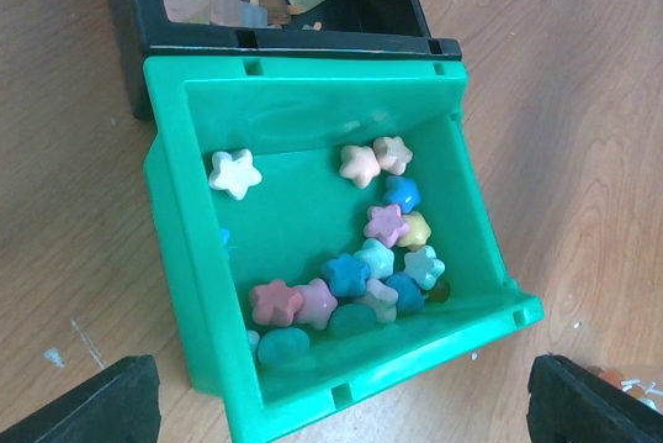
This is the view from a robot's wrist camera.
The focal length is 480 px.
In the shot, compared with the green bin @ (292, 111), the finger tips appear lower.
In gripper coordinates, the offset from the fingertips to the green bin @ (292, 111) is 0.022 m left, 0.026 m up and 0.126 m forward.
